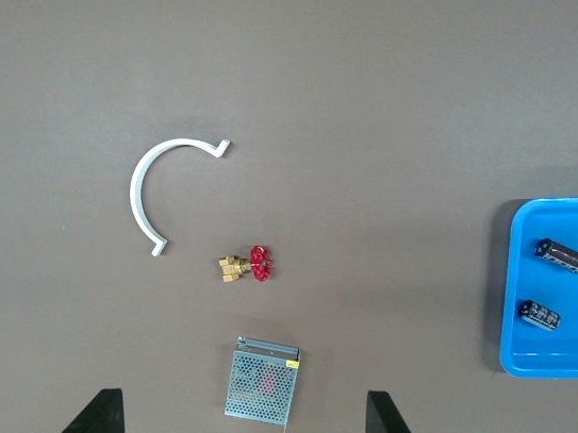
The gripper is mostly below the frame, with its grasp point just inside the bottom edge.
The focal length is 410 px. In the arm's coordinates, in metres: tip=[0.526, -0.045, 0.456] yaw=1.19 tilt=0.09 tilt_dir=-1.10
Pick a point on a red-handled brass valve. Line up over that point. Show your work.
Red-handled brass valve: pixel (235, 266)
Spot straight below the gripper: (281, 251)
Offset right in the image ≈ -0.067 m
Offset up in the image ≈ -0.018 m
Image right, in the arm's axes = (cos(yaw), sin(yaw)) = (cos(1.19), sin(1.19)) = (0.372, 0.928)
Image up, in the arm's axes = (-sin(yaw), cos(yaw)) = (-0.928, 0.372)
Move = offset right × image right + offset up × image up = -0.067 × (0.372, 0.928) + (-0.018) × (-0.928, 0.372) = (-0.008, -0.069) m
New position = tip + move = (0.526, -0.045) + (-0.008, -0.069) = (0.518, -0.114) m
Length of the move = √((-0.008)² + (-0.069)²) = 0.069 m
Lined up to begin with (within 0.02 m)? 0.069 ≥ 0.02, so no
